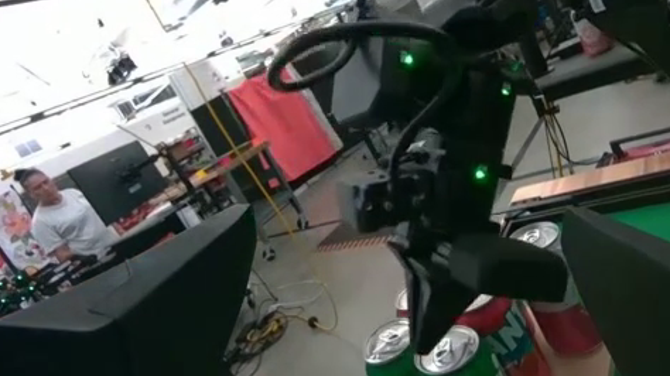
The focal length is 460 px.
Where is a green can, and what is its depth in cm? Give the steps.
Position in the image: (460, 369)
Edges: (416, 360), (495, 360)
Apparent span = 495 − 416 = 79 px
Actual span ≈ 6.2 cm
Depth = focal length × actual span / apparent span = 460 × 6.2 / 79 = 36.1 cm
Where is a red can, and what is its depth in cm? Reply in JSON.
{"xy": [567, 325], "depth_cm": 44.0}
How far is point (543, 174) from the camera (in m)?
2.988
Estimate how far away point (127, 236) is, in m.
3.110
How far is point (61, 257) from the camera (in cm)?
292.6
